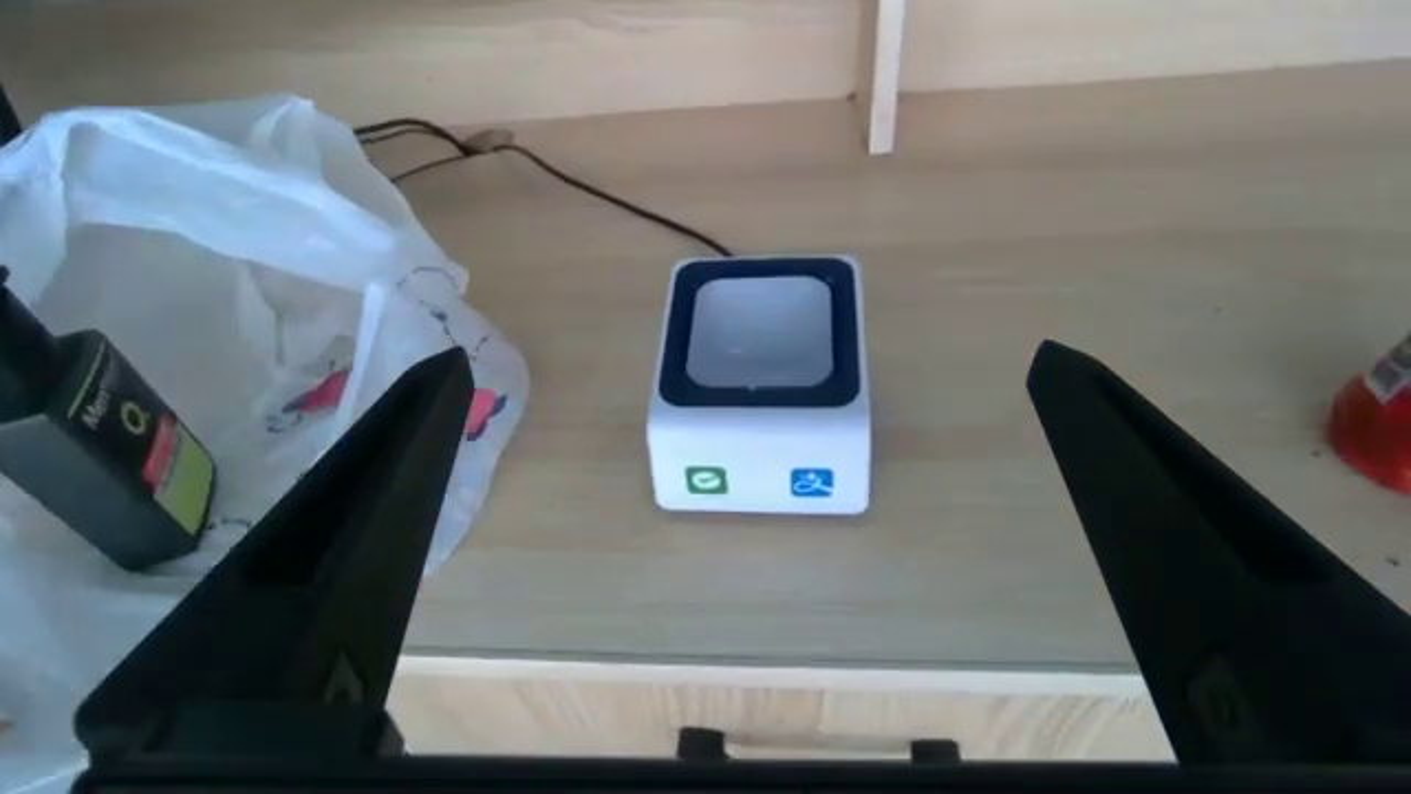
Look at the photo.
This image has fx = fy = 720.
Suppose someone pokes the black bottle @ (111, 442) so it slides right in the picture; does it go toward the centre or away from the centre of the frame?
Toward the centre
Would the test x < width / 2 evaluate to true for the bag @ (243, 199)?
Yes
